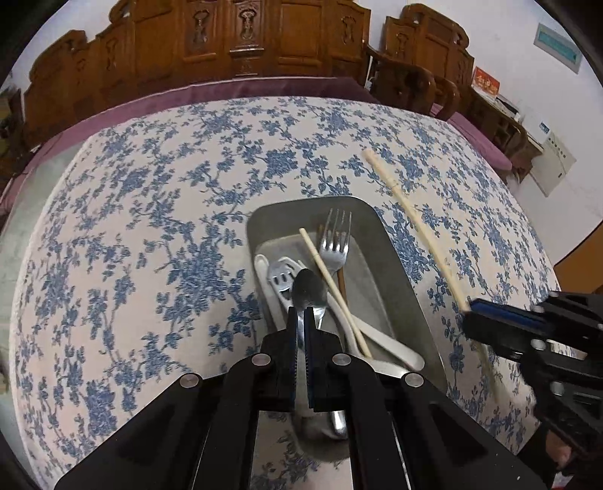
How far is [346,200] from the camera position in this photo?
0.713 ft

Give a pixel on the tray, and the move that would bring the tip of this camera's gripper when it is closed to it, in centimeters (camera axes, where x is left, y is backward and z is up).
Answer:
(375, 251), offset (-7.5, -9.2, 4.0)

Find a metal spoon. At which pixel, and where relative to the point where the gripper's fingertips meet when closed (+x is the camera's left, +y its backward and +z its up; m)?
[310,292], offset (-0.007, -0.049, 0.007)

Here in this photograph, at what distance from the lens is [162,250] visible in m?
0.22

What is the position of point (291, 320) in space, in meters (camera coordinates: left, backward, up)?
(0.005, -0.112, -0.032)

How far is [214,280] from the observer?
21.5cm

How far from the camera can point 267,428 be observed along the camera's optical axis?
15.3 cm

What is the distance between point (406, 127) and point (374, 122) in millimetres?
91

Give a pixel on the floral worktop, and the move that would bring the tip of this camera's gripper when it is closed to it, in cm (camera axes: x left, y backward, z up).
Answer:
(151, 226), offset (18.1, -10.6, 7.1)

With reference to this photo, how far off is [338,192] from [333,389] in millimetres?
264

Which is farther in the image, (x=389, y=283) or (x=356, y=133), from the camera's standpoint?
(x=356, y=133)

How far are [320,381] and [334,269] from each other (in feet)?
0.48

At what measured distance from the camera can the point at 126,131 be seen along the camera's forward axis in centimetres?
34.2

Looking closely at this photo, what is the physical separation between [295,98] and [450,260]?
46.8cm

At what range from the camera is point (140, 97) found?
73.0 centimetres

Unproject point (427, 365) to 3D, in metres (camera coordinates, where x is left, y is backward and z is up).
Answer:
(-0.105, -0.157, -0.091)

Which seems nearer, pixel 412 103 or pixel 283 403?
pixel 283 403

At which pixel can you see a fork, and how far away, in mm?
(334, 241), 221 mm

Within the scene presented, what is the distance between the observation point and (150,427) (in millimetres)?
43

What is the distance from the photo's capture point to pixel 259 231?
0.22 metres

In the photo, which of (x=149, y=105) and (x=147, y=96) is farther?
(x=147, y=96)
